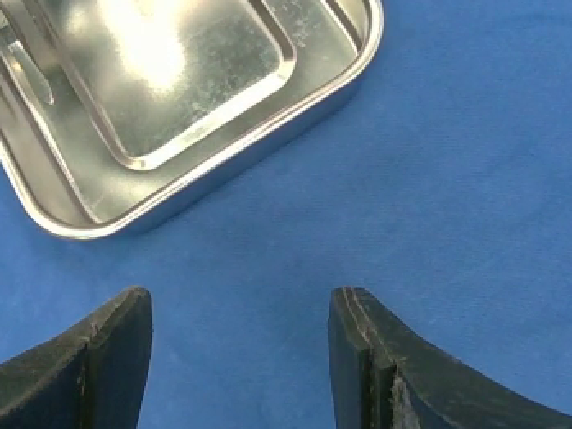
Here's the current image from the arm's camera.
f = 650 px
Input: Find the depth of the tray @ (117,7).
Output: About 12.1 inches
Input: From the camera's point of view, is the spot at (551,184) more than 20 inches away? Return a boolean.
Output: False
Input: depth check: the spot at (440,395) beyond the spot at (492,325)? Return a boolean.
Output: False
Input: From the camera, how far is the spot at (241,374)?
Output: About 10.5 inches
Input: What is the depth value of the spot at (402,293)?
Output: About 10.4 inches
Input: Tell me the distance from the viewpoint to the spot at (208,298).
Output: About 10.8 inches
Input: What is the depth value of the spot at (181,243)?
Output: About 11.0 inches
